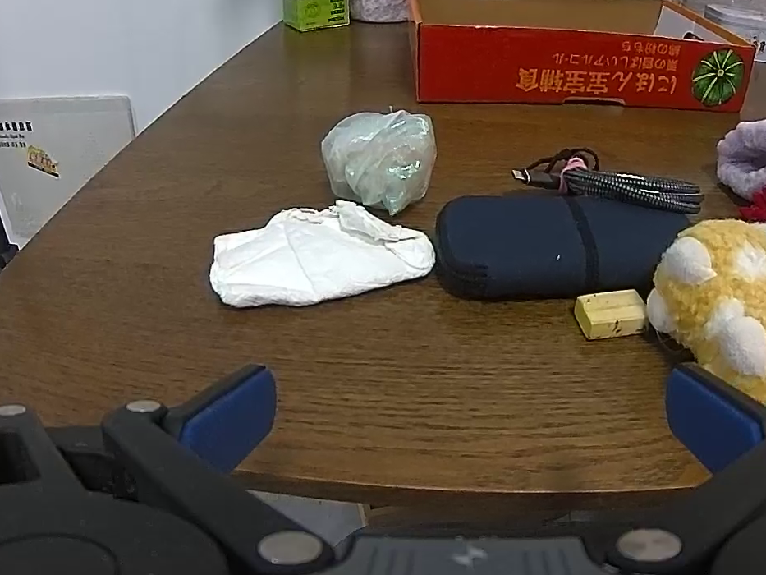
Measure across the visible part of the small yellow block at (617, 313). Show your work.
Physical span ≈ 3.4 cm
Edges: (576, 320), (645, 310)
Span in pixels = √((645 - 576)² + (320 - 310)²) = 70 px
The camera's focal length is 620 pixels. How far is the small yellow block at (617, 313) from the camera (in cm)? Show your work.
Distance = focal length × physical span / span in pixels = 620 × 3.4 / 70 = 30.1 cm
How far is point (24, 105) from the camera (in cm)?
98.7
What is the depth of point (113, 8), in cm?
90.6
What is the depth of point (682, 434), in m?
0.13
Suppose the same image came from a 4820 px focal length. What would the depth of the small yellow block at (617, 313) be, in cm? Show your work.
Distance = focal length × physical span / span in pixels = 4820 × 3.4 / 70 = 234.1 cm
